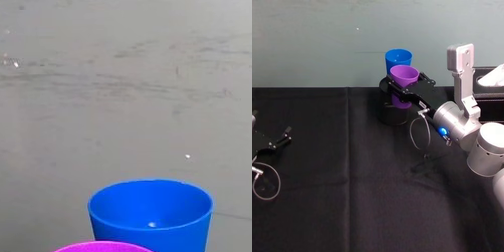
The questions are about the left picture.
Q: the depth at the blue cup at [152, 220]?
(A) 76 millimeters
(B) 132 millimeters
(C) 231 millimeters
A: C
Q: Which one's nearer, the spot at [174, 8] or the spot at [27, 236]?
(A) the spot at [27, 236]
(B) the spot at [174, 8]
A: B
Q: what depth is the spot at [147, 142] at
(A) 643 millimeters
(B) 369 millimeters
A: A
